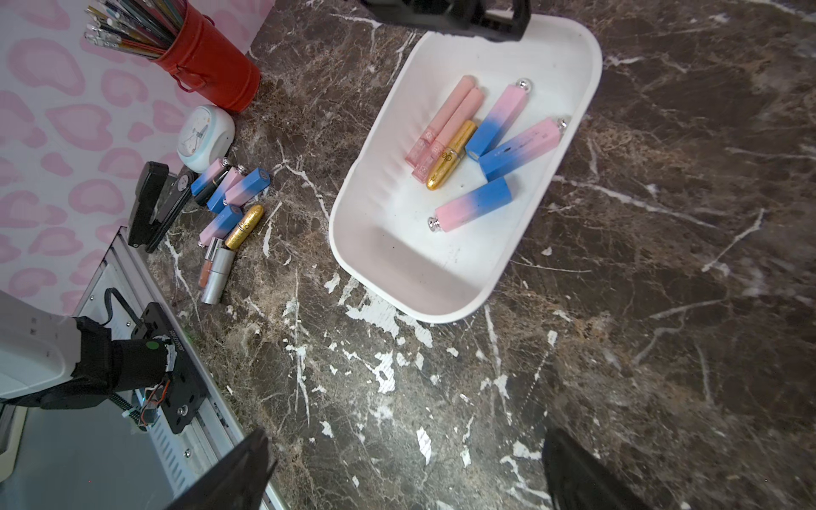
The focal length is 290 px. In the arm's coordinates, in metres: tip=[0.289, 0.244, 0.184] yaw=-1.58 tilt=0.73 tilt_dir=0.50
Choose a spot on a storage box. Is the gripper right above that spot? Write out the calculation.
Storage box: pixel (398, 256)
Spot straight below the gripper: (485, 347)
Gap right in the picture ≈ -0.090 m
Gap up in the picture ≈ 0.082 m
Picture right, in the arm's axes = (cos(yaw), sin(yaw)) = (cos(-1.58), sin(-1.58)) = (-0.009, -1.000)
Picture up, in the arm's axes = (-sin(yaw), cos(yaw)) = (1.000, -0.009)
Move = gap right × picture right + gap up × picture up = -0.090 × (-0.009, -1.000) + 0.082 × (1.000, -0.009) = (0.083, 0.089) m
Target = tip + move = (0.289, 0.244) + (0.083, 0.089) = (0.372, 0.333) m
Distance to move = √(0.083² + 0.089²) = 0.122 m
Lined up (within 0.02 m)? 0.122 ≥ 0.02, so no
